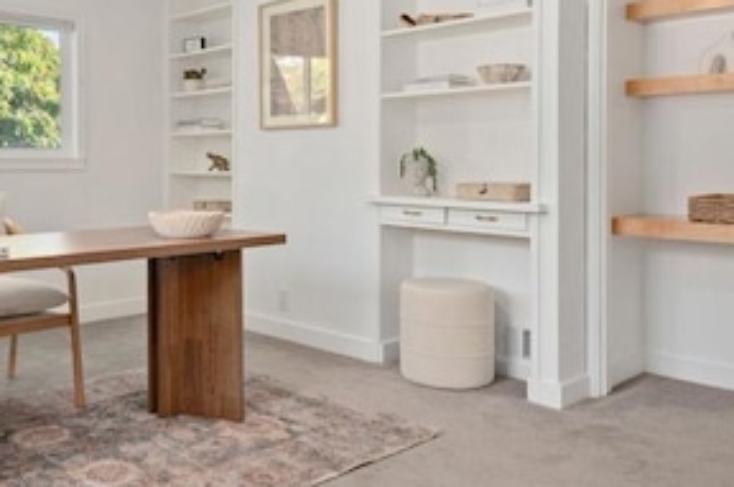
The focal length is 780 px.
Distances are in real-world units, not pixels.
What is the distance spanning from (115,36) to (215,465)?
3.40 m

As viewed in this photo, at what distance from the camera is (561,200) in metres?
3.66

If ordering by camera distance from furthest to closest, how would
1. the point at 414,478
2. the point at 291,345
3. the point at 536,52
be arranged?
the point at 291,345 > the point at 536,52 > the point at 414,478

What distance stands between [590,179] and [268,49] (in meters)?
2.08

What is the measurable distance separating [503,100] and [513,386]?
1420mm

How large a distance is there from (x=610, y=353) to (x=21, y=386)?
9.00 feet

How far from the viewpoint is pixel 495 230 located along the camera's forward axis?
3804 millimetres

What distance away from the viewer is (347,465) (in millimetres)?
2859

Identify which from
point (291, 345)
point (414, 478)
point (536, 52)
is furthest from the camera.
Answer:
point (291, 345)

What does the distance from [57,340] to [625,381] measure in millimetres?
3043

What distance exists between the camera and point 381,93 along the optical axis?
4.19m

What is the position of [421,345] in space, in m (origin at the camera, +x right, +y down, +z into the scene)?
(0.23, 0.47, 3.90)

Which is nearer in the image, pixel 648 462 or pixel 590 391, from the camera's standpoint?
pixel 648 462

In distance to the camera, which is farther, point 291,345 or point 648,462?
point 291,345

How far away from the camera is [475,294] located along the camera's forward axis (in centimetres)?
387

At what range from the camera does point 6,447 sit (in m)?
2.78

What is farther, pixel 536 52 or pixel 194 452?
pixel 536 52

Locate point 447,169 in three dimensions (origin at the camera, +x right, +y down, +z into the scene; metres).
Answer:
(0.41, -0.42, 4.39)

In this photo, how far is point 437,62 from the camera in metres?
4.36

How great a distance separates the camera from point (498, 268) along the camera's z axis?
425cm

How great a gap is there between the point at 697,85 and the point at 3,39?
3.86m

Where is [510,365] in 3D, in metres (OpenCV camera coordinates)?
(0.68, 0.59, 4.18)

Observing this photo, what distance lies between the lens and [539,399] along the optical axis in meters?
3.72
